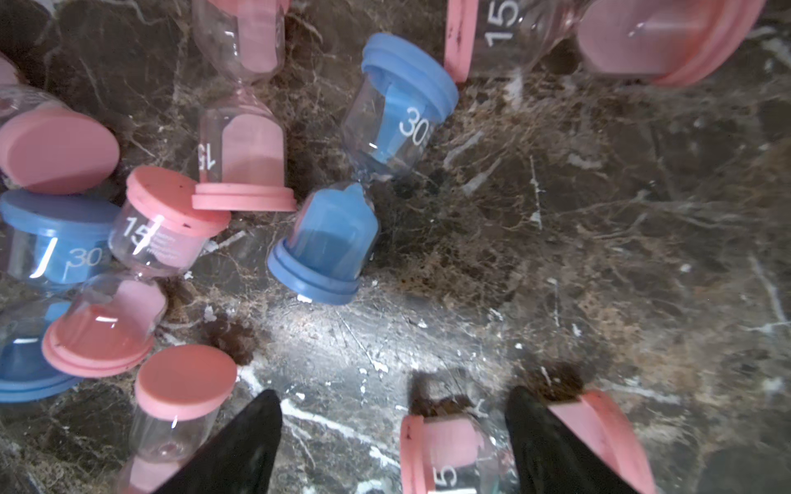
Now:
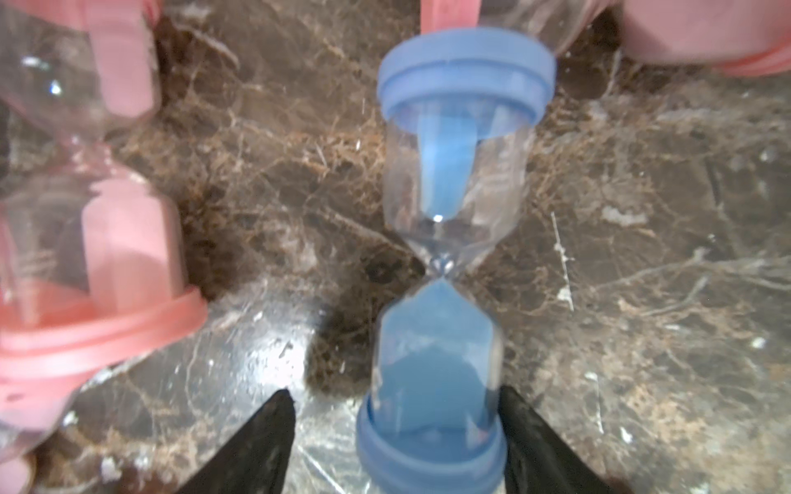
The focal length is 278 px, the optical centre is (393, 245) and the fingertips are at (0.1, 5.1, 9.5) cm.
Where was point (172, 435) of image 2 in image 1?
[253, 294]
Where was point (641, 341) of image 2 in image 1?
[592, 258]
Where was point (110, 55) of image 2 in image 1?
[257, 34]
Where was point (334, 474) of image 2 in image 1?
[358, 334]
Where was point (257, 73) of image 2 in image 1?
[334, 47]
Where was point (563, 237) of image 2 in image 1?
[537, 174]
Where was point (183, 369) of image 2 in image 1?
[265, 248]
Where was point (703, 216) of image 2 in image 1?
[645, 166]
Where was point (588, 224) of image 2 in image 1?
[557, 166]
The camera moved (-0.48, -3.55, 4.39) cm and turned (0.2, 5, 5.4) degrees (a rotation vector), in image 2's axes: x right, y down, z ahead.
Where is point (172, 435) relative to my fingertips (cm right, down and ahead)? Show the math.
Same point in image 1: (253, 294)
Lens distortion: small
Without the rotation = (253, 294) rotated by (-0.2, -5, -5.4) degrees = (227, 312)
Shift in y = 312 − 435 = -123 px
Pixels from centre = 312 − 245 = 67 px
Depth = (focal length × move down − pixels from centre × move ahead) ÷ shift = (278 × (-3.55) − 67 × 4.39) ÷ (-123) = (-986.9 − 294.13) ÷ (-123) = -1281.03 ÷ (-123) = 10.4 cm
Right of the camera ≈ -8.3 cm
Down from the camera ≈ 6.7 cm
Offset = (right, down, depth) − fingertips = (-8.3, 6.7, 10.4) − (0.1, 5.1, 9.5) = (-8.4, 1.6, 0.9) cm
If I closed now, would that point be between the fingertips? no
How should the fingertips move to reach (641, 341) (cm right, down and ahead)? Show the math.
Same point in image 1: (592, 258)
Lens distortion: small
Without the rotation = (592, 258) rotated by (-0.2, -5, -5.4) degrees = (558, 242)
Shift in y = 242 − 341 = -99 px
Pixels from centre = 242 − 245 = -3 px
Depth = (focal length × move down − pixels from centre × move ahead) ÷ shift = (278 × (-3.55) − (-3) × 4.39) ÷ (-99) = (-986.9 − (-13.17)) ÷ (-99) = -973.73 ÷ (-99) = 9.8 cm
Right of the camera ≈ 8.8 cm
Down from the camera ≈ 3.2 cm
Offset = (right, down, depth) − fingertips = (8.8, 3.2, 9.8) − (0.1, 5.1, 9.5) = (8.7, -1.9, 0.3) cm
If I closed now, would that point be between the fingertips? no
